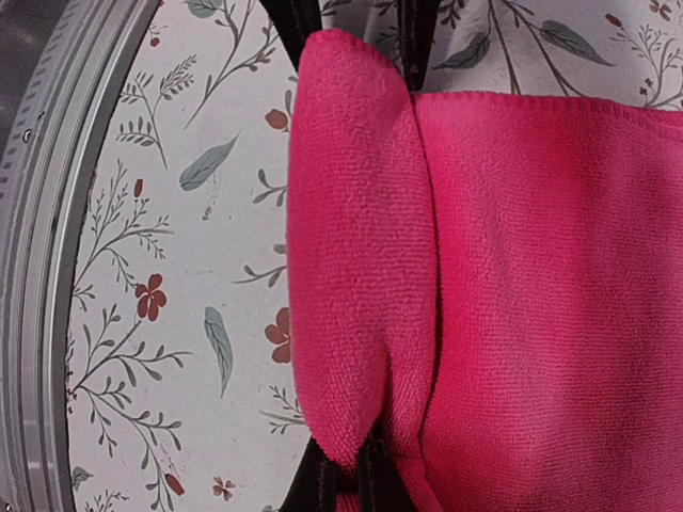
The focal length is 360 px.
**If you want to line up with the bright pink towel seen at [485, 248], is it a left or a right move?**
Right

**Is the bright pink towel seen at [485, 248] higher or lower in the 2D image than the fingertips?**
Higher

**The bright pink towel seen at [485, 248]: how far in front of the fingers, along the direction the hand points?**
0.02 m

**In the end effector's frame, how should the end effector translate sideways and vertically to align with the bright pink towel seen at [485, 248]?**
0.04 m to the right and 0.05 m up

